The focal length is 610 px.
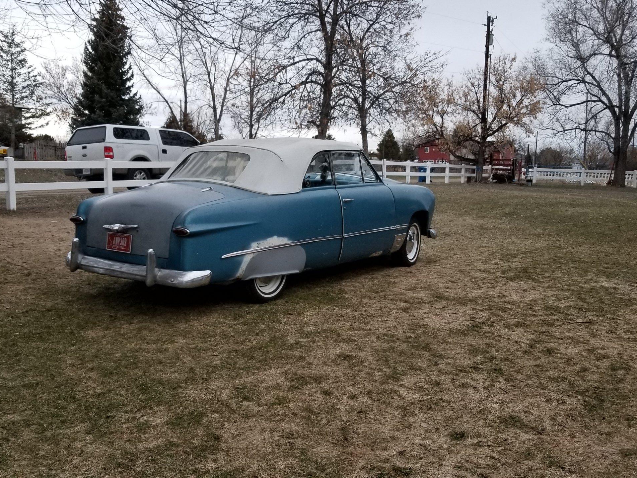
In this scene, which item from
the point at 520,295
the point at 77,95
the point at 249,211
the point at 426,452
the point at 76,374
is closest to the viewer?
the point at 426,452

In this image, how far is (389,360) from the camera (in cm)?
406

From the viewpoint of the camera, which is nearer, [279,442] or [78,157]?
[279,442]

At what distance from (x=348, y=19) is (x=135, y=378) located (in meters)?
18.3

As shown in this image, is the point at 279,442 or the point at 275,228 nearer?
the point at 279,442

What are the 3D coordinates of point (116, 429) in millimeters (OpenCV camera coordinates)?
(-995, 940, 2942)

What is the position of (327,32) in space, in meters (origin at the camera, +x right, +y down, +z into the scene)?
(0.30, -6.80, 20.07)

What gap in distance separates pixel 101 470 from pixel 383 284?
4124 mm

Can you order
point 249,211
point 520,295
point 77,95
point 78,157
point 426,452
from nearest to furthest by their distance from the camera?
1. point 426,452
2. point 249,211
3. point 520,295
4. point 78,157
5. point 77,95

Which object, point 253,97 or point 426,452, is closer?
point 426,452

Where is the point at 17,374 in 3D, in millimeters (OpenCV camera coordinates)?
(-1820, 818, 3567)

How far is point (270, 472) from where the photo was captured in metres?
2.63

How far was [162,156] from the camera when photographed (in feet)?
57.2

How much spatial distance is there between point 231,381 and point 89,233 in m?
2.25

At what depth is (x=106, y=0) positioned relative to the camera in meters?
7.28

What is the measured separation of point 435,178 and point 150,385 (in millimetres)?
35725

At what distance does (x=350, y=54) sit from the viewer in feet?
65.6

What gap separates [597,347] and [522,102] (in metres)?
37.3

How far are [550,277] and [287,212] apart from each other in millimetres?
3368

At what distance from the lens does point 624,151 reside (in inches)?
1319

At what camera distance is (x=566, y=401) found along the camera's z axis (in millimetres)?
3477

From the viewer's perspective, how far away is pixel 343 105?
21.3 metres

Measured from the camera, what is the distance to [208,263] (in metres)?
4.66
